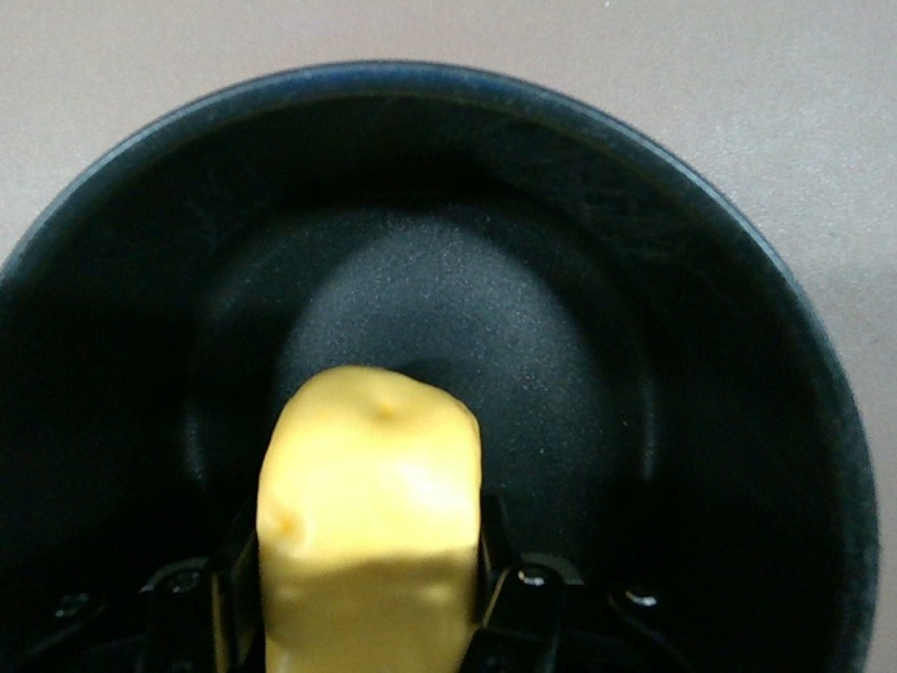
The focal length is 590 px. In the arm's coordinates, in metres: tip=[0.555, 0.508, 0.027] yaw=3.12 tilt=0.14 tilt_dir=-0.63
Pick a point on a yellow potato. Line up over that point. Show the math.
Yellow potato: pixel (367, 527)
Where the gripper would land: (374, 524)
Gap right in the image ~ 0.006 m
Gap up in the image ~ 0.015 m
Image right, in the arm's axes = (cos(yaw), sin(yaw)) = (cos(3.12), sin(3.12)) = (-1.000, 0.022)
Image up, in the arm's axes = (-sin(yaw), cos(yaw)) = (-0.022, -1.000)
Move = gap right * image right + gap up * image up = 0.006 * (-1.000, 0.022) + 0.015 * (-0.022, -1.000) = (-0.006, -0.015) m
Target = tip + move = (0.555, 0.508) + (-0.006, -0.015) = (0.549, 0.493) m
Distance to move = sqrt((-0.006)**2 + (-0.015)**2) = 0.016 m
Lined up to begin with (within 0.02 m)? 0.016 < 0.02, so yes
